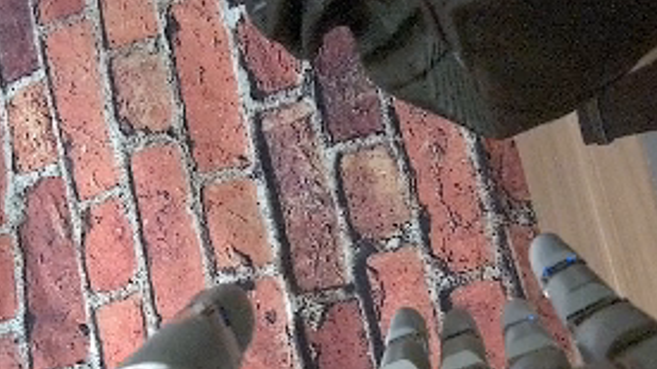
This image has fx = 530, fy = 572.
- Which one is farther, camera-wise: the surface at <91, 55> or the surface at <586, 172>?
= surface at <91, 55>
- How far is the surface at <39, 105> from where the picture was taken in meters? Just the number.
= 0.624
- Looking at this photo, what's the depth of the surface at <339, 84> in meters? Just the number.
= 0.555
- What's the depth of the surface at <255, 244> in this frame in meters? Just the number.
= 0.521
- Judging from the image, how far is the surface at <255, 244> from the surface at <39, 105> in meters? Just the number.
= 0.290
